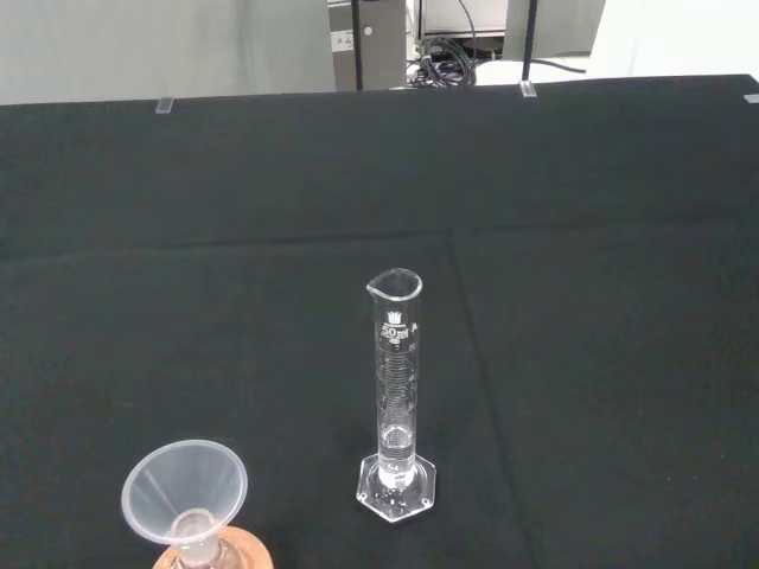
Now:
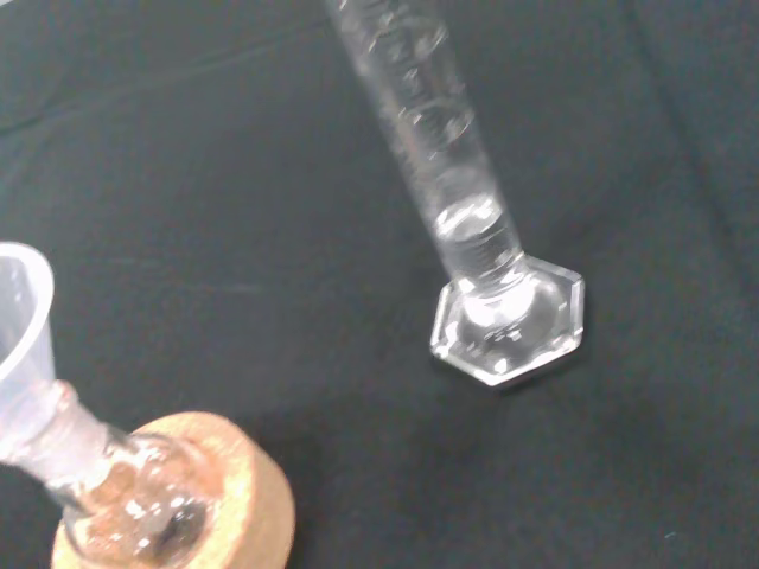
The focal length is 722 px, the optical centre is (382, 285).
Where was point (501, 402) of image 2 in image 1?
[393, 532]
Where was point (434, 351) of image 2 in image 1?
[358, 497]
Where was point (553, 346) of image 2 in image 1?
[420, 504]
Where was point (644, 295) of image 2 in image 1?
[465, 482]
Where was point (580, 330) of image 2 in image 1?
[433, 496]
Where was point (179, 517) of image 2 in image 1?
out of view
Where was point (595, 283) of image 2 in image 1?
[442, 470]
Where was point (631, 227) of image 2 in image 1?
[460, 440]
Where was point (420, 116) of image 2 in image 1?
[398, 401]
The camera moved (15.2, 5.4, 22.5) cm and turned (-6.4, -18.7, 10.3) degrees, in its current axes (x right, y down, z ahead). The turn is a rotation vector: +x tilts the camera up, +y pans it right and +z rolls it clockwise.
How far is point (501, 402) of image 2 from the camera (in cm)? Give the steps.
In image 1: (393, 532)
Lens distortion: small
With the camera's turn undone = (393, 532) rotated by (6.4, 18.7, -10.3) degrees = (673, 431)
Disparity in x = 673 − 501 = 172 px
Pixels from centre = 673 − 382 = 291 px
Depth = (focal length × move right − pixels from centre × move ahead) / disparity = (722 × 15.2 − 291 × 22.5) / 172 = (10974.4 − 6547.5) / 172 = 4426.9 / 172 = 25.7 cm
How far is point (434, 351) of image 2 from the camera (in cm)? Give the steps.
In image 1: (358, 497)
Lens distortion: small
With the camera's turn undone = (358, 497) rotated by (6.4, 18.7, -10.3) degrees = (629, 399)
Disparity in x = 629 − 434 = 195 px
Pixels from centre = 629 − 382 = 247 px
Depth = (focal length × move right − pixels from centre × move ahead) / disparity = (722 × 15.2 − 247 × 22.5) / 195 = (10974.4 − 5557.5) / 195 = 5416.9 / 195 = 27.8 cm
